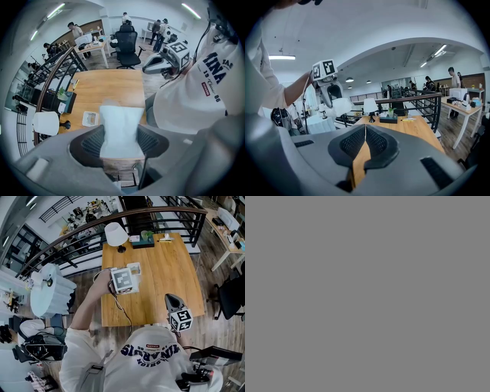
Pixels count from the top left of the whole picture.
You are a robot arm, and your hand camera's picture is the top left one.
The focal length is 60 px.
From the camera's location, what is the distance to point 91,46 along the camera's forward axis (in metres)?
1.08

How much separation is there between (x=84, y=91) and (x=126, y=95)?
50.2 centimetres

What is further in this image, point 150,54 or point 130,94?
point 150,54

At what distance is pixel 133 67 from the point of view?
1.75m

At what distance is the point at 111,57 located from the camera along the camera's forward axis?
6.636ft

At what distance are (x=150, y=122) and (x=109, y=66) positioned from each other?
6.532 ft

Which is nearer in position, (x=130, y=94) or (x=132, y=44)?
(x=130, y=94)

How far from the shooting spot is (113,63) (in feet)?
6.18

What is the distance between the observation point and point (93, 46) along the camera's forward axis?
107.2 cm

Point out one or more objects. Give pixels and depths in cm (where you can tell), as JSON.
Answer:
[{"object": "small white container", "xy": [90, 119], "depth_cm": 50.5}, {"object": "white packet", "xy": [122, 123]}]

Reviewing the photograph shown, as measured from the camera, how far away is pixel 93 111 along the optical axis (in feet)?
1.77

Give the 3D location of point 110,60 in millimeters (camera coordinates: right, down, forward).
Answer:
(-418, -1427, 1972)

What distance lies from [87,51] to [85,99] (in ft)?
4.58

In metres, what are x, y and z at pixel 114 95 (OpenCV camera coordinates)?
(-0.074, -0.021, 0.594)

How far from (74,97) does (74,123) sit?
0.31 metres

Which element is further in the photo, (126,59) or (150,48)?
(150,48)

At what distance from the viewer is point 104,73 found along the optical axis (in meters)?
0.71

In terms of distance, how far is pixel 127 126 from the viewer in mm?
86
